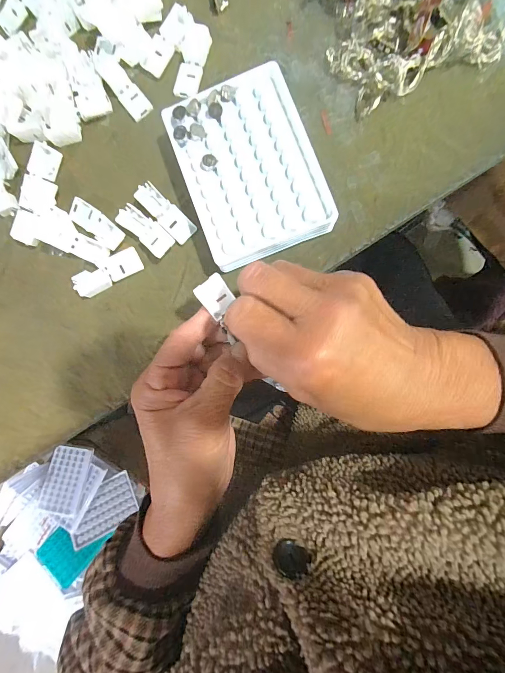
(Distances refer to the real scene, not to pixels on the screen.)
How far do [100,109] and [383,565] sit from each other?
38.8cm

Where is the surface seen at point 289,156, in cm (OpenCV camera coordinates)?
(2.8, -13.6, 23.7)

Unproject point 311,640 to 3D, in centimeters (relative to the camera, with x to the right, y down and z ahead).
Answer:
(2.6, 13.4, 13.9)

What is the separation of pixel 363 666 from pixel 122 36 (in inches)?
17.44

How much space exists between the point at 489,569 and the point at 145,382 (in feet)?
0.642

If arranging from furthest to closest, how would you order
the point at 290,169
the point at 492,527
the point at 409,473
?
the point at 290,169 → the point at 409,473 → the point at 492,527

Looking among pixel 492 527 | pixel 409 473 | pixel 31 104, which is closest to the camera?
pixel 492 527

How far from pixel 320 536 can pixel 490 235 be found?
0.449 metres

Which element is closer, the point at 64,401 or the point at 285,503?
the point at 285,503

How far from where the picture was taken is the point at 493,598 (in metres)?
0.141

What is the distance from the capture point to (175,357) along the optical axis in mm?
202

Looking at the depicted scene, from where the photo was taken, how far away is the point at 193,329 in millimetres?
205

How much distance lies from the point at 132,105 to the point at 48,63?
7.4 centimetres

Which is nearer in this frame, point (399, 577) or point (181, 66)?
point (399, 577)

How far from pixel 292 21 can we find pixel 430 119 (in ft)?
0.471

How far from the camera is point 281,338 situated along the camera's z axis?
0.146 meters

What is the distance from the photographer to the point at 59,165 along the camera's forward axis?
0.273 m

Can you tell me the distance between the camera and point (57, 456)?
64.7 centimetres

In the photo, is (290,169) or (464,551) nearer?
(464,551)

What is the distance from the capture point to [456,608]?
0.142 metres

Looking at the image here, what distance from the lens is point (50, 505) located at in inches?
24.69

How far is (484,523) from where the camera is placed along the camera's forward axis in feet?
0.461

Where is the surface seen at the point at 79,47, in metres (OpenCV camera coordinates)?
(-0.149, -0.249, 0.270)
